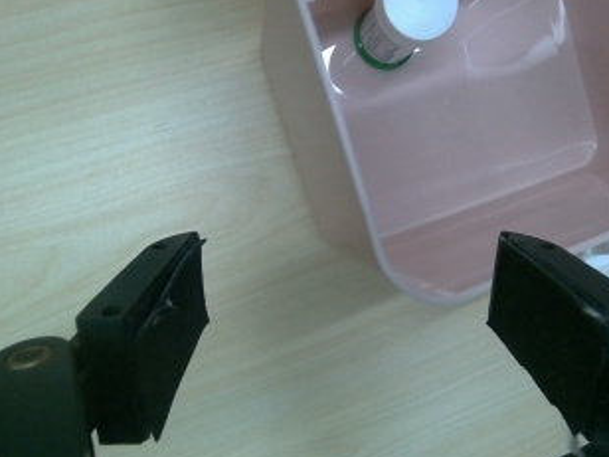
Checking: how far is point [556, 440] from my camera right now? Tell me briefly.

Around 30.7 centimeters.

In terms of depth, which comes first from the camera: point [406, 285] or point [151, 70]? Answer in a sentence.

Point [406, 285] is nearer the lens.

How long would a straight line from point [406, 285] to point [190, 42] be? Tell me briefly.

Just about 19.0 centimeters.

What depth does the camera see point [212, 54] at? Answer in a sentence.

I'd say 24.8 centimeters.

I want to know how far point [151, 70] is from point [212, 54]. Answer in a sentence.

It comes to 3.6 centimeters.

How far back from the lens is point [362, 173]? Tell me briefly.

Roughly 26.9 centimeters.

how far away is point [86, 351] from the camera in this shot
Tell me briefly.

6.6 centimeters, roughly.

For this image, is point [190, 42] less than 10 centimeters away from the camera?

no

